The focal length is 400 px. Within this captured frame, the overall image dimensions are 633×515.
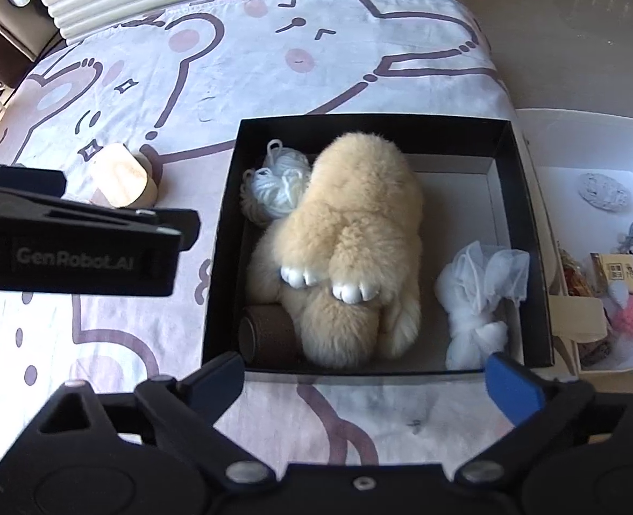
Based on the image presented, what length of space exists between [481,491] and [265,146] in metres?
0.264

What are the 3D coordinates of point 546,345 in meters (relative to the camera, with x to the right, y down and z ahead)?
(0.125, 0.049, 0.189)

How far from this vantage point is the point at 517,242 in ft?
0.773

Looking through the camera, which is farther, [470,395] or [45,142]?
[45,142]

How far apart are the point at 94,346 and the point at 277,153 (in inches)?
8.06

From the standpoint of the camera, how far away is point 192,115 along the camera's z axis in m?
0.350

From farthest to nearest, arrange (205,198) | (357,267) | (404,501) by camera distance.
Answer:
1. (205,198)
2. (357,267)
3. (404,501)

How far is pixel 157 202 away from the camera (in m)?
0.321

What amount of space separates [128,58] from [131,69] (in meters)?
0.025

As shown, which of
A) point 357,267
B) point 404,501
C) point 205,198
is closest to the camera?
point 404,501

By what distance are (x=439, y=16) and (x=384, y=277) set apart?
1.053 feet

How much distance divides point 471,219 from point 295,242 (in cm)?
13.1

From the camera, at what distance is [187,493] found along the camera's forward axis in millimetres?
50

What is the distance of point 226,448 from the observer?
0.064m

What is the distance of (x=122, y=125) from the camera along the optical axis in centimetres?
36.0

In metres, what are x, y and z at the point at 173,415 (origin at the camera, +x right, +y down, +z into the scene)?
(-0.030, 0.032, 0.073)

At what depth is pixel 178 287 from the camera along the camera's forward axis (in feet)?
0.946

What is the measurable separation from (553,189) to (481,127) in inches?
11.06

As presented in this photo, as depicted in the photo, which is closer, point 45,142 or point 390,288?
point 390,288

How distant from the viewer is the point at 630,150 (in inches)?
16.28

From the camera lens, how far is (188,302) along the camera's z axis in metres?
0.284

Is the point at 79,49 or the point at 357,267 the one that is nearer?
the point at 357,267

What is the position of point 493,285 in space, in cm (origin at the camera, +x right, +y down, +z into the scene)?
(10.4, 1.7, 21.8)
